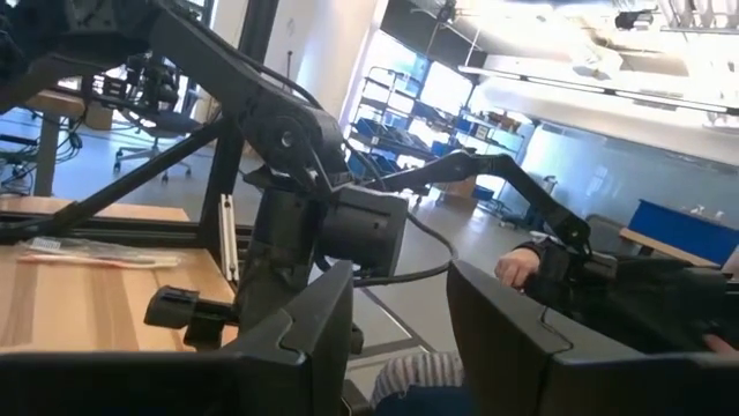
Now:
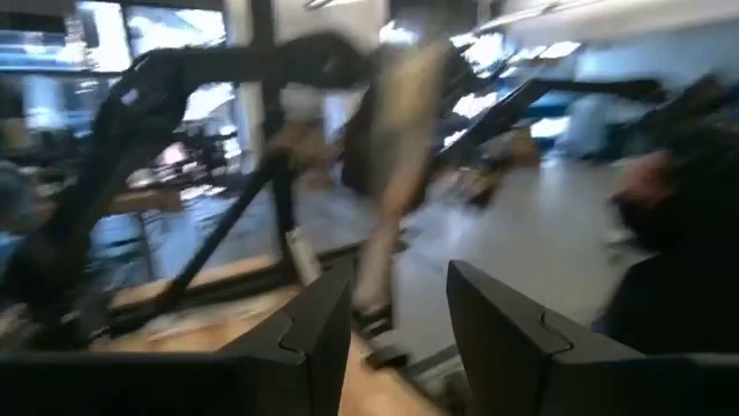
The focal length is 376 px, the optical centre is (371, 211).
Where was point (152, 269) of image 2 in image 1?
[50, 183]
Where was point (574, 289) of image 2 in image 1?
hidden
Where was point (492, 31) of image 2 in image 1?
[466, 76]
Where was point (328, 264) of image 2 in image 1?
[244, 238]
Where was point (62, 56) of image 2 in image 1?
out of view
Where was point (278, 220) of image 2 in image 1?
[213, 179]
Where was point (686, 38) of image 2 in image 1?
[618, 149]
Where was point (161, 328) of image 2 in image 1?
[41, 250]
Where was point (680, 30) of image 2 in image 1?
[616, 140]
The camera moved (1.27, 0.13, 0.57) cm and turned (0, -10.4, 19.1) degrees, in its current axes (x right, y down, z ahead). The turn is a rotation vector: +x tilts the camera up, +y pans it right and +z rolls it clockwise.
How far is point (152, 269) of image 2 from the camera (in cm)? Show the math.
Same point in image 1: (50, 183)
Lens distortion: small
Without the rotation = (50, 183) rotated by (0, 10.4, -19.1) degrees = (159, 270)
Disparity in x = 159 − 152 = 7 px, too small to triangulate
Depth ≈ 187.6 cm
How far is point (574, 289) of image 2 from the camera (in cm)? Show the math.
Same point in image 1: hidden, so can't triangulate
Depth ≈ 233.7 cm
